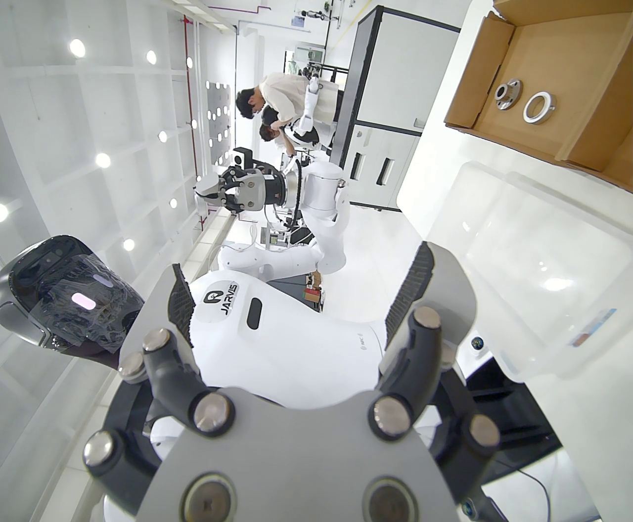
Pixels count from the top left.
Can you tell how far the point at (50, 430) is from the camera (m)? The camera is 2.993 metres from the point at (50, 430).
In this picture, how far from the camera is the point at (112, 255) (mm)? Somewhere near 3932 millimetres.
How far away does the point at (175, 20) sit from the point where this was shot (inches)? About 174.6 inches from the camera.
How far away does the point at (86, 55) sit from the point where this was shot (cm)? 294.6 centimetres from the camera.
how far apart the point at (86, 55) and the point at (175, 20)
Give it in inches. Around 98.9 inches.
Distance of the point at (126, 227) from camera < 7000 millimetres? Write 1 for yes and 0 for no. 1
